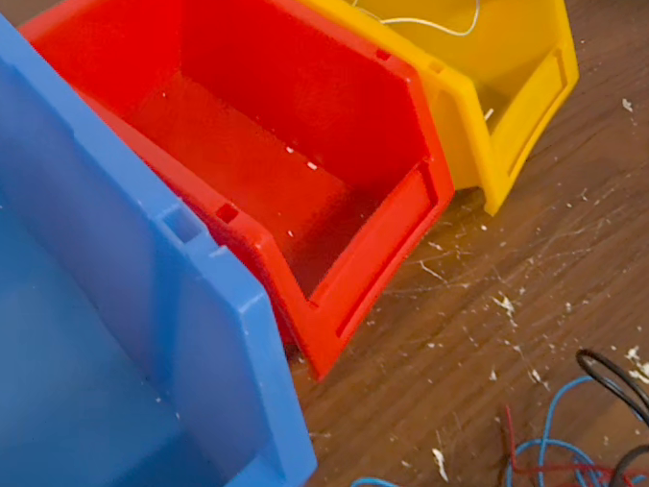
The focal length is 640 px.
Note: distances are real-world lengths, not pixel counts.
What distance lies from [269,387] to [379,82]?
0.157 m

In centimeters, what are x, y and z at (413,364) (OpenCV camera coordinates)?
(3.9, 5.3, 30.9)

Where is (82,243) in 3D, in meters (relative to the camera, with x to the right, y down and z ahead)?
(-0.097, 0.000, 0.248)

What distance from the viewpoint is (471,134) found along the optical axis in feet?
1.006

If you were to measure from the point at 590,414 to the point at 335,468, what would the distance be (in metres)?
0.125

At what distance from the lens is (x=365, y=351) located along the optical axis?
306 millimetres

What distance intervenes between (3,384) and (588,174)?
33.6 centimetres

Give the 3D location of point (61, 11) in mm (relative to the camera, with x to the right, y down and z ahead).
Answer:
(-119, -97, 276)

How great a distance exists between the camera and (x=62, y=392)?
0.263 m

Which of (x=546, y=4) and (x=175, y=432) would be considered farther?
(x=546, y=4)

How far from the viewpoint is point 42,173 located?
23.9 cm

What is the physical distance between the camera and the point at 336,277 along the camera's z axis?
0.268 meters

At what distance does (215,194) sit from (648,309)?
0.800 feet

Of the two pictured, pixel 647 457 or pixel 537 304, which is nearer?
pixel 647 457

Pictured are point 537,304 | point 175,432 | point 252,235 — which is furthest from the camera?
point 537,304

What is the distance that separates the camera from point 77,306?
0.282 meters

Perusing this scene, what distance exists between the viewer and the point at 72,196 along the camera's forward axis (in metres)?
0.227

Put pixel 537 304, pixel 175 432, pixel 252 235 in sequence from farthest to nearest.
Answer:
pixel 537 304
pixel 175 432
pixel 252 235

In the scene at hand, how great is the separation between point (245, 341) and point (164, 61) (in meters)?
0.223

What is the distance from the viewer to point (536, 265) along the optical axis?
35.5 cm

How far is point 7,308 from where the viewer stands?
0.906ft

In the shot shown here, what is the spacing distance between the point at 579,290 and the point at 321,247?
0.138 m

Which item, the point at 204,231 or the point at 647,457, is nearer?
the point at 204,231
